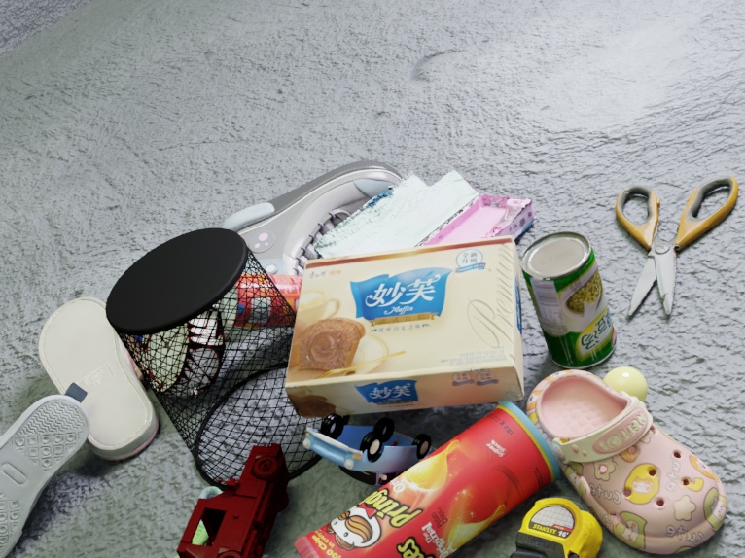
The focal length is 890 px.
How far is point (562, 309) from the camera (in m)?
0.803
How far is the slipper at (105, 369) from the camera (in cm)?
107.8
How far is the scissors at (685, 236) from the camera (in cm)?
93.0
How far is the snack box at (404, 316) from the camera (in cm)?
81.9
